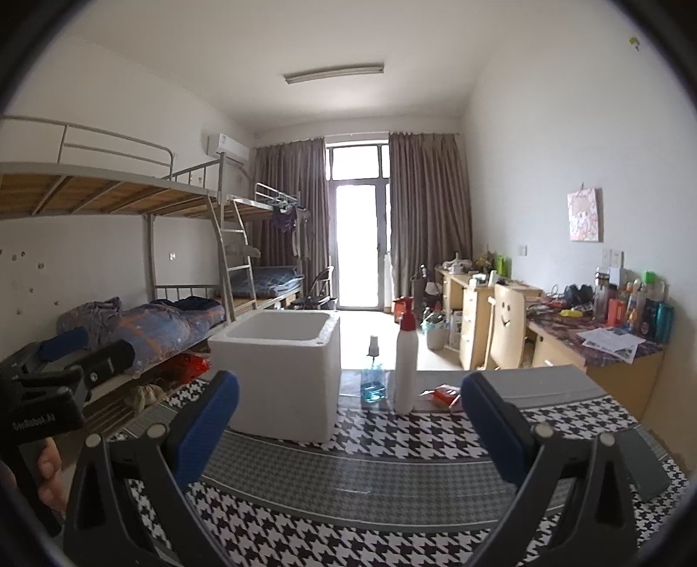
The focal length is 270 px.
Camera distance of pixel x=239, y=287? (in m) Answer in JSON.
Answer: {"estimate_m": 3.139}
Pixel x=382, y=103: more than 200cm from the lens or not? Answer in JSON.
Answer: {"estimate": true}
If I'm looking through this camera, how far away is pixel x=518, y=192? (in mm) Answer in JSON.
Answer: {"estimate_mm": 1908}
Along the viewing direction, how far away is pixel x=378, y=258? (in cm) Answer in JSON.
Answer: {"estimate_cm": 396.9}
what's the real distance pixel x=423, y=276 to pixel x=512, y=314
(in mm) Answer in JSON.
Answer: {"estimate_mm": 2284}
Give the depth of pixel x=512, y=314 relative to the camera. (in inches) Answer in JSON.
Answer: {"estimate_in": 40.5}
